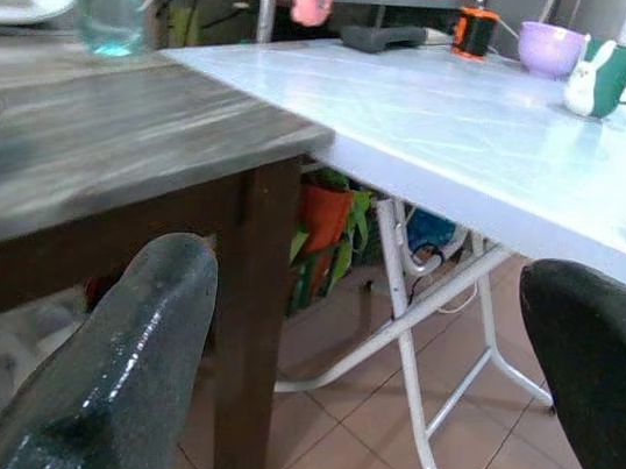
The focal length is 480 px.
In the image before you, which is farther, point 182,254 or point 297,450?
point 297,450

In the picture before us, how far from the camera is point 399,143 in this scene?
45.5 cm

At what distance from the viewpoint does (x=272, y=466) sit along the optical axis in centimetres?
88.8

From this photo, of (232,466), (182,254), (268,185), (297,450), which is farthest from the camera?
(297,450)

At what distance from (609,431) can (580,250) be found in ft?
1.074

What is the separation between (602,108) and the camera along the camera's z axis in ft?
2.025

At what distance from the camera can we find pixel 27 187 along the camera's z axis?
0.277 m

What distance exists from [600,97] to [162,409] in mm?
708

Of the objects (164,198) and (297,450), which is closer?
(164,198)

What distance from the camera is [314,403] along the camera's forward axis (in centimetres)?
101.6

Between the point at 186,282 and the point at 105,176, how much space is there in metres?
0.252

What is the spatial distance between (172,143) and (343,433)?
78.7 centimetres

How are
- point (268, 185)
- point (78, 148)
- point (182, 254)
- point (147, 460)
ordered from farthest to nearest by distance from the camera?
point (268, 185) > point (78, 148) > point (182, 254) > point (147, 460)

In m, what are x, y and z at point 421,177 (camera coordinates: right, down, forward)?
(0.099, -0.052, 0.425)

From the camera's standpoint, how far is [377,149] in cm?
44.7

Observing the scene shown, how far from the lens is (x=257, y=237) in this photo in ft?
1.545

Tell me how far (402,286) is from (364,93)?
31.0 centimetres

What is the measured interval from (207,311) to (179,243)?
1.5cm

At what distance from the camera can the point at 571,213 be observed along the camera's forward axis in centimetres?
37.6

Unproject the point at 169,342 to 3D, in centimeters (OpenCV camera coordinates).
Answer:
(-2.2, 1.7, 7.3)

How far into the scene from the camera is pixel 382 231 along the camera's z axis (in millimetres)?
757

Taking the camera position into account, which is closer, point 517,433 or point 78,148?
point 78,148

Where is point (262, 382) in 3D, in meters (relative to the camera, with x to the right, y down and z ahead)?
(-0.067, 0.199, 0.639)
